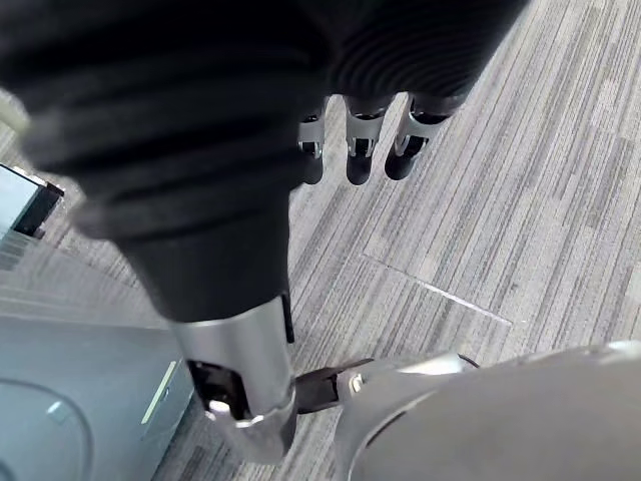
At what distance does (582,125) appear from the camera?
2.177 feet

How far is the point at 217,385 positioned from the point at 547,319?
69.8 centimetres

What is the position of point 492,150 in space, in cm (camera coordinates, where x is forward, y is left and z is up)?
(66.6, -39.8, 22.3)

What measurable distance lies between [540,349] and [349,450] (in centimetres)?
51.9

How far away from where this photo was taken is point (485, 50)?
7.6cm

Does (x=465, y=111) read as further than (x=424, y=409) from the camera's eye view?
Yes

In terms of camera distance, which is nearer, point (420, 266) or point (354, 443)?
point (354, 443)

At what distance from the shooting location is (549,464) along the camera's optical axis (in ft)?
0.306

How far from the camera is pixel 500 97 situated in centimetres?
69.7

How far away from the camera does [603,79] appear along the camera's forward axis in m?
0.689

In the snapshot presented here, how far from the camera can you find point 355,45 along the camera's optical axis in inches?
2.49

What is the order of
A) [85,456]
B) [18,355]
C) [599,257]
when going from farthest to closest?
1. [599,257]
2. [85,456]
3. [18,355]

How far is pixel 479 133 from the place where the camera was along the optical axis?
678 millimetres

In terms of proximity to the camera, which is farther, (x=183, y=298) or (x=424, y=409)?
(x=424, y=409)

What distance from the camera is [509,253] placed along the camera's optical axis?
0.607 meters

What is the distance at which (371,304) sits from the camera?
1.977 feet

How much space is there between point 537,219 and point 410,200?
10.15 inches

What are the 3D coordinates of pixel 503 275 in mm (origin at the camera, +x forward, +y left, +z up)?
(597, -379, -46)

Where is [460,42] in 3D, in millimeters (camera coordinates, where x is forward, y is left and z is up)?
(70, -35, 49)

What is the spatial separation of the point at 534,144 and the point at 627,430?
29.73 inches

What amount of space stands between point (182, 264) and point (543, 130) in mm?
862

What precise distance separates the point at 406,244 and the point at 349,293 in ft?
0.518

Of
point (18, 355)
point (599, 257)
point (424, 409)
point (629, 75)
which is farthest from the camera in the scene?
point (629, 75)
